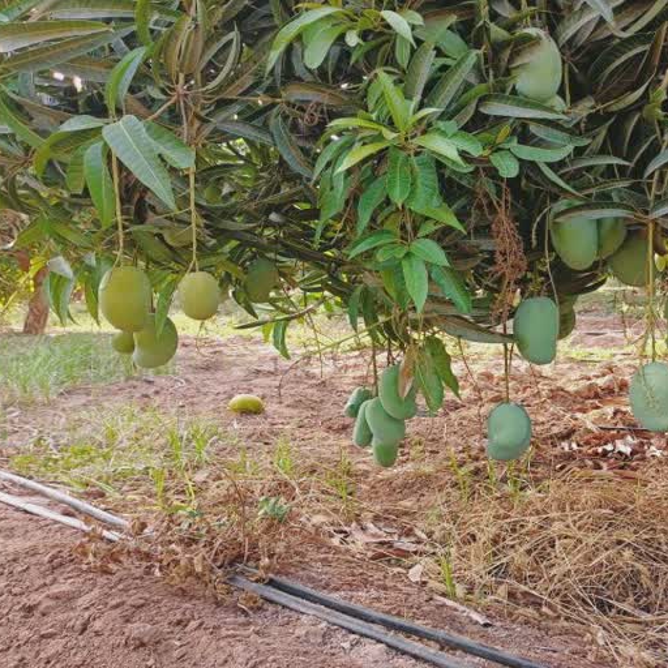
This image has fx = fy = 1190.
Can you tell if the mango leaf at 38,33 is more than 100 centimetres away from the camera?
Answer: Yes.
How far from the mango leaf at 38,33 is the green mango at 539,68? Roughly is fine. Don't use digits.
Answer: Seventy-nine centimetres.
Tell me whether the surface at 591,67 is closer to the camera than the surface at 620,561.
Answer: Yes.
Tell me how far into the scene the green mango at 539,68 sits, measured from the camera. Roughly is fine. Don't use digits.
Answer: One hundred ninety-three centimetres.
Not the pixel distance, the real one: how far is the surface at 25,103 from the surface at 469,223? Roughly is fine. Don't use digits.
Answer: Seventy-eight centimetres.
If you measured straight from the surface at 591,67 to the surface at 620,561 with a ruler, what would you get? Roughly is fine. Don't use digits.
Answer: One hundred twenty-six centimetres.
